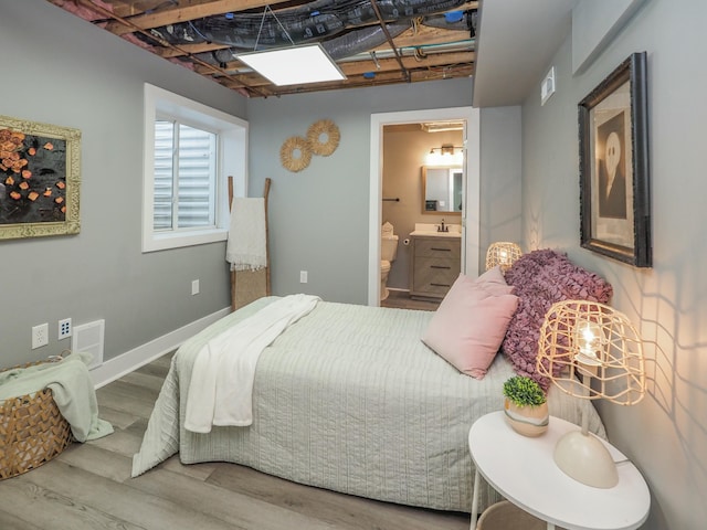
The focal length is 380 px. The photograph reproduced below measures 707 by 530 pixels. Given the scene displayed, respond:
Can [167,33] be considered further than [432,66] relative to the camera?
No

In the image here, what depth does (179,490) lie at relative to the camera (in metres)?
1.70

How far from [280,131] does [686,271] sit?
3.75 m

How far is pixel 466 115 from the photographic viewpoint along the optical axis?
3469 millimetres

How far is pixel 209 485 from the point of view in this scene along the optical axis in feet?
5.68

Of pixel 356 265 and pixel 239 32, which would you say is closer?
pixel 239 32

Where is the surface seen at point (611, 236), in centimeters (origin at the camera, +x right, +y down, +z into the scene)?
(97, -11, 144)

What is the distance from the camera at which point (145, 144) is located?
2941mm

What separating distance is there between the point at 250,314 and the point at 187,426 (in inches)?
31.6

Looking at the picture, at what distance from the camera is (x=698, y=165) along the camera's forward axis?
94 cm

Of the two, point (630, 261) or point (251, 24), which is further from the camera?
point (251, 24)

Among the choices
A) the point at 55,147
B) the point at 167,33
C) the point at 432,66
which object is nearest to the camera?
the point at 55,147

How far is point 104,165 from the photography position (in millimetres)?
2648

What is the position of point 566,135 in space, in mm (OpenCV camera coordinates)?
(1139, -695, 2059)

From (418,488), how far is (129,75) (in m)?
3.21

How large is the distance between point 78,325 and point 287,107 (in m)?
2.76

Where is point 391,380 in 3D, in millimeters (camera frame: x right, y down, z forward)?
(159, 482, 1604)

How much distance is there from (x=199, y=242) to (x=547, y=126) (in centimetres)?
301

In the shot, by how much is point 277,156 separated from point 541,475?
3.71 meters

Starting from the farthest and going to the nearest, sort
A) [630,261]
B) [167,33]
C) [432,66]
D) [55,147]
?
1. [432,66]
2. [167,33]
3. [55,147]
4. [630,261]

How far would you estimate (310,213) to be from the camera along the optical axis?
158 inches

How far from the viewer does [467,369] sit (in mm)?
1600

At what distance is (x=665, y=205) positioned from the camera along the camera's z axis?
110 cm
